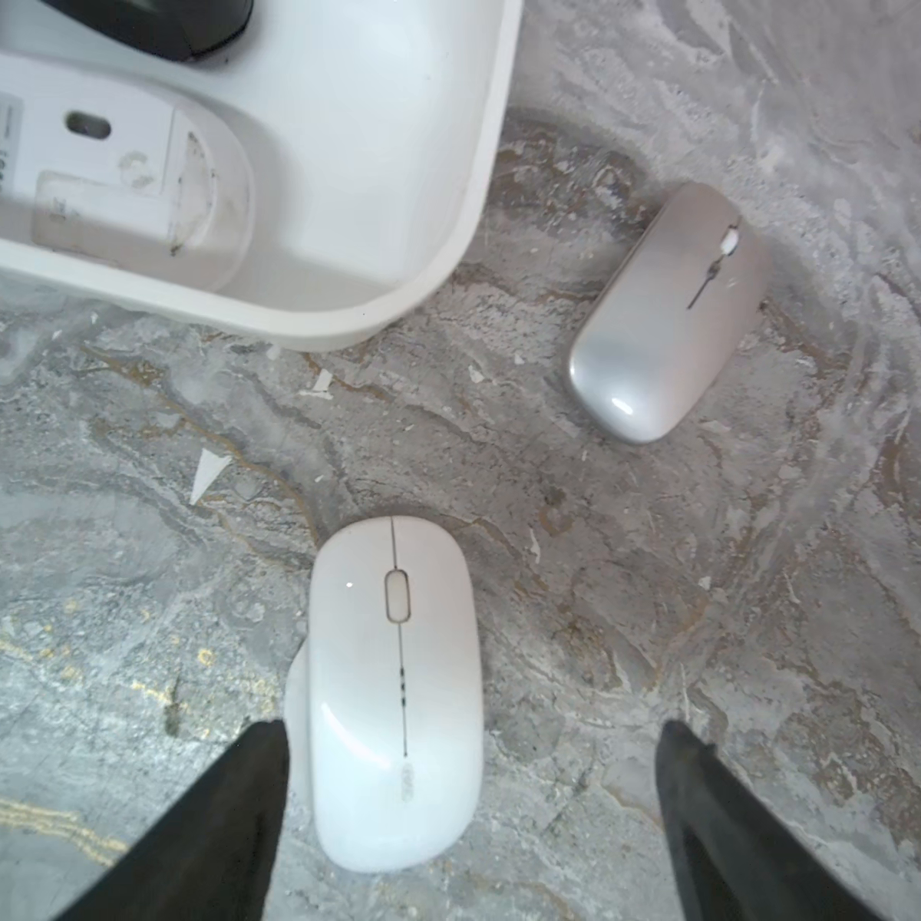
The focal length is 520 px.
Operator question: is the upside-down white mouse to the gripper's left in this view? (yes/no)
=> Yes.
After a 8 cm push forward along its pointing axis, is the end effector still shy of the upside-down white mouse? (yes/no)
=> Yes.
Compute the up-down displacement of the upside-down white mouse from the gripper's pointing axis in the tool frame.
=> Up by 9.3 cm.
